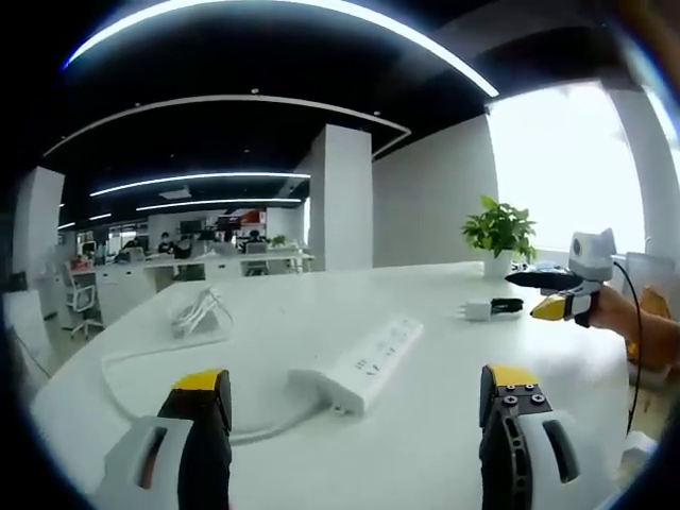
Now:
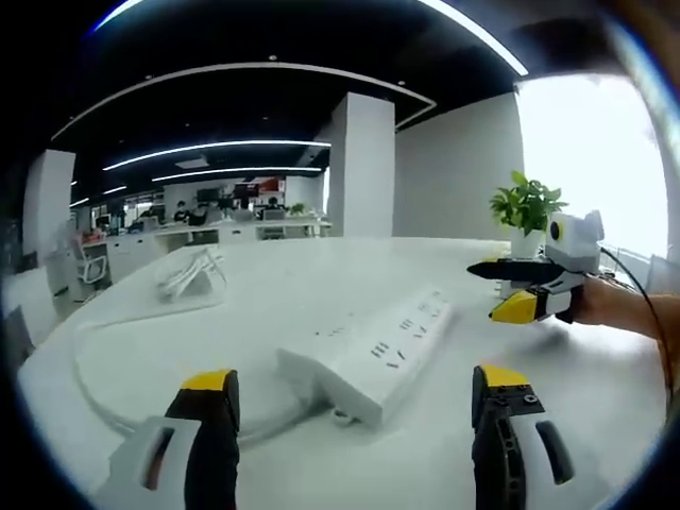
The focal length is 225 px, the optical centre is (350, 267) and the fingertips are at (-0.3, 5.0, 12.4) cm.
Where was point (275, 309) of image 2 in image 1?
[277, 341]
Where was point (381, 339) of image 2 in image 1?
[362, 357]
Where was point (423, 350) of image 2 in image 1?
[393, 362]
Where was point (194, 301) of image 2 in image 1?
[203, 336]
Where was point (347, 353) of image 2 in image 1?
[336, 367]
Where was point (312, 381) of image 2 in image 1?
[315, 388]
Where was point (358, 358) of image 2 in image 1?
[346, 370]
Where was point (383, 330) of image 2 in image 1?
[363, 351]
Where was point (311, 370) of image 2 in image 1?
[314, 380]
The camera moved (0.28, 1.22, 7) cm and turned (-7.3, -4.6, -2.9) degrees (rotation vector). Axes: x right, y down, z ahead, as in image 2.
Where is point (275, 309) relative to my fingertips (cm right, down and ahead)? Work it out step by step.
Same point in image 1: (277, 341)
Lens distortion: too large to triangulate
Estimated depth ~ 27.1 cm
Right of the camera ~ -9.5 cm
Down from the camera ~ 5.4 cm
Offset = (right, down, depth) - fingertips = (-9.5, 5.4, 27.1) - (-0.3, 5.0, 12.4) = (-9.2, 0.4, 14.7) cm
Between the fingers? no
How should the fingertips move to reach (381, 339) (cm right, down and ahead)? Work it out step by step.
Same point in image 1: (362, 357)
Lens distortion: too large to triangulate
Estimated depth ~ 16.2 cm
Right of the camera ~ 2.4 cm
Down from the camera ~ 5.4 cm
Offset = (right, down, depth) - fingertips = (2.4, 5.4, 16.2) - (-0.3, 5.0, 12.4) = (2.7, 0.4, 3.8) cm
Between the fingers? no
